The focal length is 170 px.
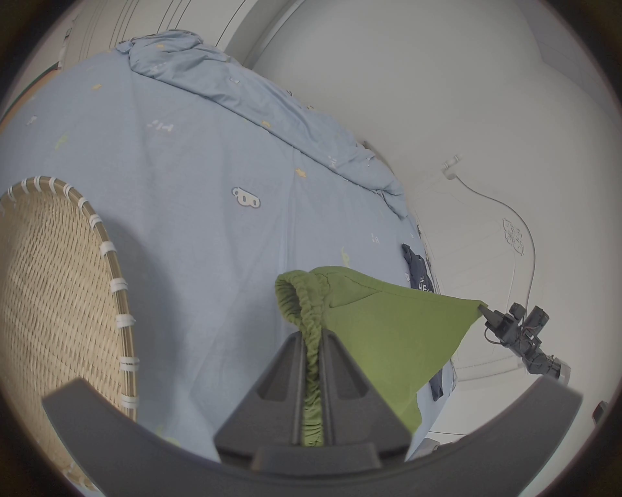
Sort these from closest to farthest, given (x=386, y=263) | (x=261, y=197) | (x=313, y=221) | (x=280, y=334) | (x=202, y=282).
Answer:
(x=202, y=282) < (x=280, y=334) < (x=261, y=197) < (x=313, y=221) < (x=386, y=263)

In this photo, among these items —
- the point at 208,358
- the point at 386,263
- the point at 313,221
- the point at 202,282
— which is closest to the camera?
the point at 208,358

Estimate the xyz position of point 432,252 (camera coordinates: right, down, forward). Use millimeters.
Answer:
(782, 25, 945)

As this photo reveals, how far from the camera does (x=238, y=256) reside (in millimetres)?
214

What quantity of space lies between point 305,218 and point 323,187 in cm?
15.4

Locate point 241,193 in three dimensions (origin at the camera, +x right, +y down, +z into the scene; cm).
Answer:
(-11.7, -9.2, 25.7)

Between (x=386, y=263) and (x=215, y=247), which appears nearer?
(x=215, y=247)

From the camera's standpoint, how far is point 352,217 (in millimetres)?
472

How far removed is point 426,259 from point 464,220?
35.1cm

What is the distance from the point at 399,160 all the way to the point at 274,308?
1.837m

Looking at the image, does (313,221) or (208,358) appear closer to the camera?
(208,358)

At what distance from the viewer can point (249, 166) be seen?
0.961ft

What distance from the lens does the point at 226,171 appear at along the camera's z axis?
0.253 m

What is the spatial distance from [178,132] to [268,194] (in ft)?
0.693

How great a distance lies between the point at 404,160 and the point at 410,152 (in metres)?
0.100

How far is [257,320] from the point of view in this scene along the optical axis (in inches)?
7.65

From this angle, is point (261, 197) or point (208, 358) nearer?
point (208, 358)

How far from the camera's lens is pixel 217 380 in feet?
0.442

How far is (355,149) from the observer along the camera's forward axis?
61.8 cm

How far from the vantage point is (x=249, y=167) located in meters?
0.292

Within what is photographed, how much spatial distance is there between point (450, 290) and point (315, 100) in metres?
1.636

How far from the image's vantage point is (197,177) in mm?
214

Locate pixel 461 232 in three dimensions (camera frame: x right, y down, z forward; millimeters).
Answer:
(916, -100, 817)
